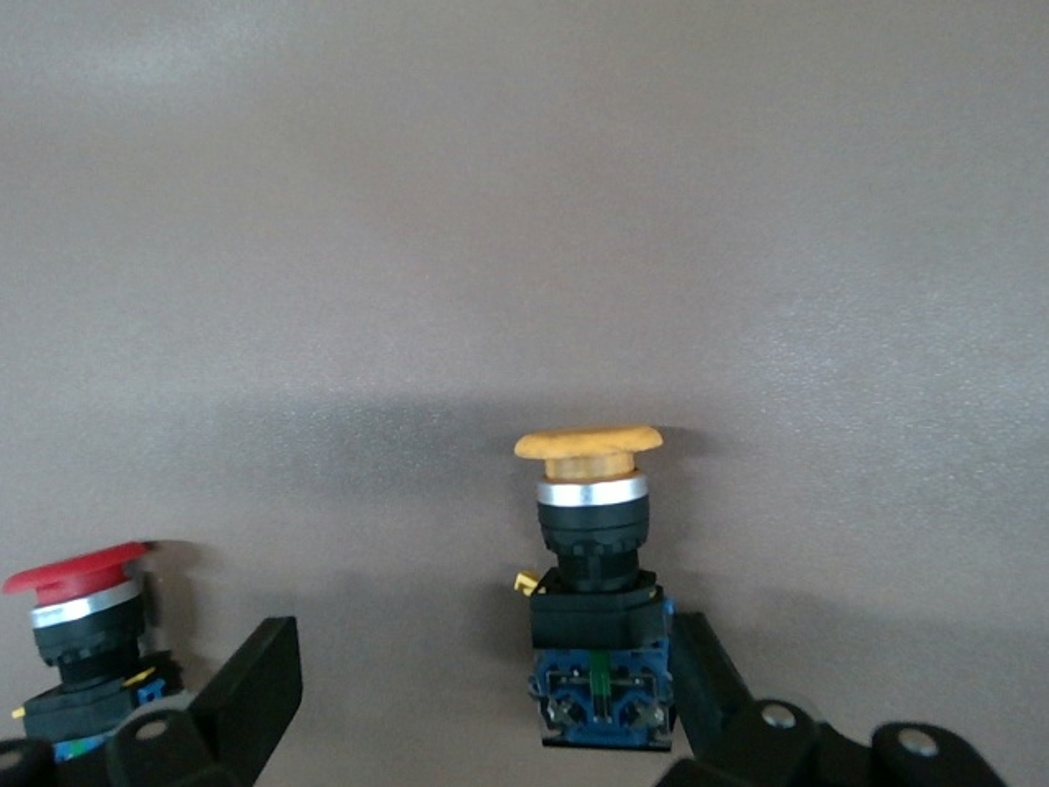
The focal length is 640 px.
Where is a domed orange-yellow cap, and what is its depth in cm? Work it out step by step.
Position in the image: (587, 451)
Edges: (524, 458), (646, 449)
Span in the image = √((646 - 524)² + (458 - 449)²) = 122 px
Actual span ≈ 3.1 cm
Depth = focal length × actual span / span in the image = 640 × 3.1 / 122 = 16.3 cm
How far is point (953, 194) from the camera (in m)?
0.168
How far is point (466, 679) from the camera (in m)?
0.192
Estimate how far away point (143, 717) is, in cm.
10.5
